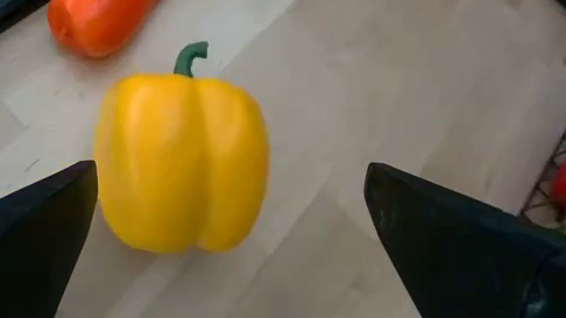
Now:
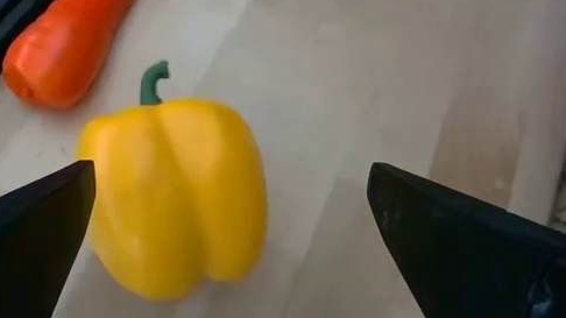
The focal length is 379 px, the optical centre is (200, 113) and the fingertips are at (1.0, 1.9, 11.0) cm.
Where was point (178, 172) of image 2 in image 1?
[202, 142]
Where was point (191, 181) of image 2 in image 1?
[211, 153]
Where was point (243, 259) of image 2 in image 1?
[231, 236]
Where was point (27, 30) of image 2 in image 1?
out of view
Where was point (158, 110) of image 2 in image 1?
[196, 83]
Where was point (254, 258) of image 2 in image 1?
[240, 238]
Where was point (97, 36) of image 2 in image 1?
[142, 0]
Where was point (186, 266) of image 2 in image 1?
[182, 229]
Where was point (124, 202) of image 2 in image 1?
[145, 159]
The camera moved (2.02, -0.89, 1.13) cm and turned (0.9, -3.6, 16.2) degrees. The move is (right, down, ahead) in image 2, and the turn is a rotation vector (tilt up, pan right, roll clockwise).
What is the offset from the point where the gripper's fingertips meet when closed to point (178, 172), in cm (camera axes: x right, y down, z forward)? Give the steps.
Same point in image 1: (202, 142)
Lens distortion: small
With the camera's turn undone = (202, 142) rotated by (-0.9, 3.6, -16.2) degrees = (234, 143)
Parallax in x = 234 - 178 = 56 px
Pixels from centre = 234 - 200 = 34 px
Depth = (focal length * move right - pixels from centre * move ahead) / parallax = (379 * 2.02 - 34 * 1.13) / 56 = (765.58 - 38.42) / 56 = 727.16 / 56 = 13.0 cm
Right of the camera = (x - centre x) * depth / focal length = (178 - 200) * 13.0 / 379 = -0.8 cm
Down from the camera = (y - centre y) * depth / focal length = (172 - 113) * 13.0 / 379 = 2.0 cm
From the fingertips = (right, down, depth) - fingertips = (-0.8, 2.0, 13.0) - (1.0, 1.9, 11.0) = (-1.8, 0.1, 2.0) cm
Between the fingers? no
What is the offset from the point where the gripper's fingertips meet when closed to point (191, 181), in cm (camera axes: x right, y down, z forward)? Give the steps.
Same point in image 1: (211, 153)
Lens distortion: small
With the camera's turn undone = (211, 153) rotated by (-0.9, 3.6, -16.2) degrees = (246, 151)
Parallax in x = 246 - 191 = 55 px
Pixels from centre = 246 - 200 = 46 px
Depth = (focal length * move right - pixels from centre * move ahead) / parallax = (379 * 2.02 - 46 * 1.13) / 55 = (765.58 - 51.98) / 55 = 713.6 / 55 = 13.0 cm
Right of the camera = (x - centre x) * depth / focal length = (191 - 200) * 13.0 / 379 = -0.3 cm
Down from the camera = (y - centre y) * depth / focal length = (181 - 113) * 13.0 / 379 = 2.3 cm
From the fingertips = (right, down, depth) - fingertips = (-0.3, 2.3, 13.0) - (1.0, 1.9, 11.0) = (-1.3, 0.4, 2.0) cm
Between the fingers? no
